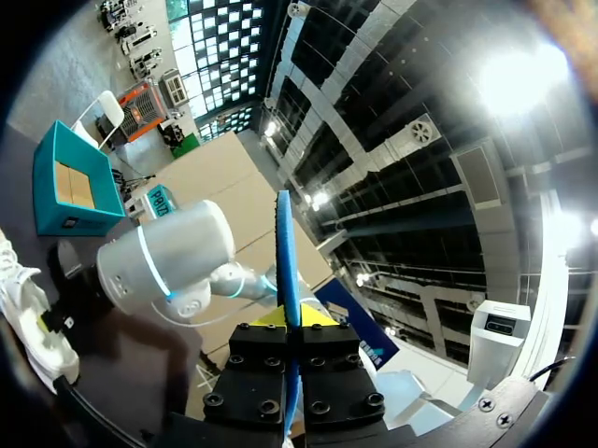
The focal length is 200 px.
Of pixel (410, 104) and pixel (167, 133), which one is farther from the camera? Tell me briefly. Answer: The farther one is pixel (167, 133).
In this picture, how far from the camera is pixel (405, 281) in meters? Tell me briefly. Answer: 5.97 meters, roughly.
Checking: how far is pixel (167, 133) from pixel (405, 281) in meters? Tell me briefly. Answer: Roughly 10.35 meters in a straight line.
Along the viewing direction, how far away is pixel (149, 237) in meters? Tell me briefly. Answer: Somewhere near 0.18 meters.
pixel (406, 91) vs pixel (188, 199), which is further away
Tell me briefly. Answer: It's pixel (406, 91).
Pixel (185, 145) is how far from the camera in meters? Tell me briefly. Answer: About 6.24 meters from the camera.
